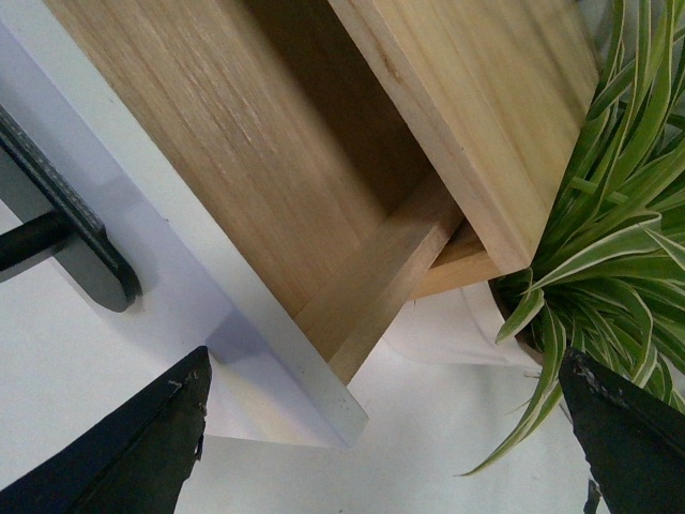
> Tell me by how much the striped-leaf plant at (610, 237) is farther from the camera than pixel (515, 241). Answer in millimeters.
24 millimetres
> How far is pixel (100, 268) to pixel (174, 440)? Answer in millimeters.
45 millimetres
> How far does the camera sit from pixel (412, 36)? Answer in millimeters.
128 millimetres
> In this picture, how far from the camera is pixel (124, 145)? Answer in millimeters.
79 millimetres
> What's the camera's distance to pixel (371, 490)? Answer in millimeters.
337 millimetres
